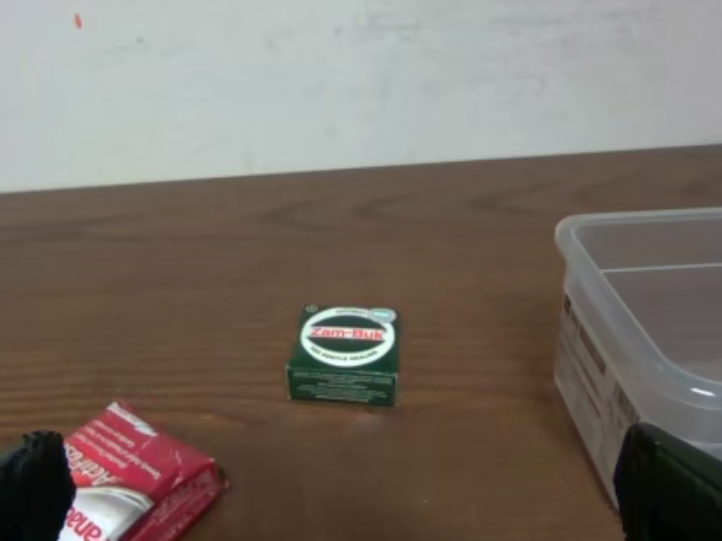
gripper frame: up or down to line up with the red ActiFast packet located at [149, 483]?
Down.
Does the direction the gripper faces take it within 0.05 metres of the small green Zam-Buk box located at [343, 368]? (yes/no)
No.
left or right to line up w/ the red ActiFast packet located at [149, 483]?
Left.
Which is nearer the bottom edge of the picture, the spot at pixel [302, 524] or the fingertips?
The spot at pixel [302, 524].
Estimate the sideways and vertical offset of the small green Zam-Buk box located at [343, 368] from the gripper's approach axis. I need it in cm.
Right 0.8 centimetres, down 12.6 centimetres.
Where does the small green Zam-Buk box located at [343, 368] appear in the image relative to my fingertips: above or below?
Above.
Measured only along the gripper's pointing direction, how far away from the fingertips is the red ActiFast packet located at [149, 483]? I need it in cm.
~10.8 centimetres.
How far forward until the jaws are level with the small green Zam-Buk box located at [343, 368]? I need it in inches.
~7.4 inches.
